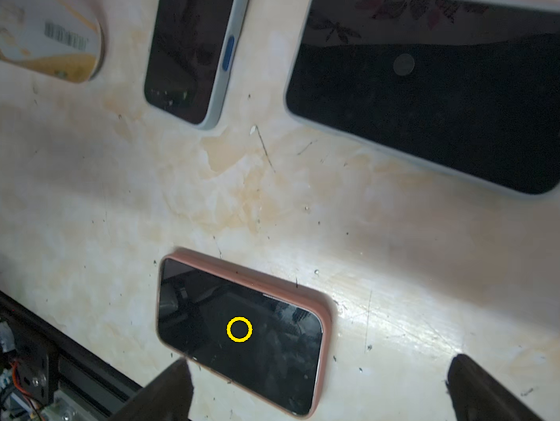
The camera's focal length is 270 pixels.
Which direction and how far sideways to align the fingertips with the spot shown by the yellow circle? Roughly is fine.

6 cm left

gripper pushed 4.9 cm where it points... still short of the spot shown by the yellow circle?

Yes

